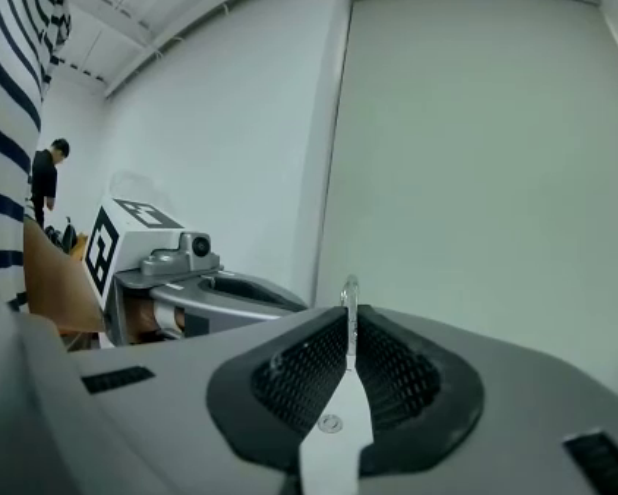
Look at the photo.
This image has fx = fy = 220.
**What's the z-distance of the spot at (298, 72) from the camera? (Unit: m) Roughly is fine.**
0.78 m.

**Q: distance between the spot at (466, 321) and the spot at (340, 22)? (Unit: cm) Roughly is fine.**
147 cm.

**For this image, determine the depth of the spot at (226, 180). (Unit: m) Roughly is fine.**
0.97 m.

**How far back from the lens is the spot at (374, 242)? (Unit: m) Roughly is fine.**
0.81 m.

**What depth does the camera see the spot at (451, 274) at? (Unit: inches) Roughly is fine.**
27 in.

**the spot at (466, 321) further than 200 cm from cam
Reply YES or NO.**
NO.

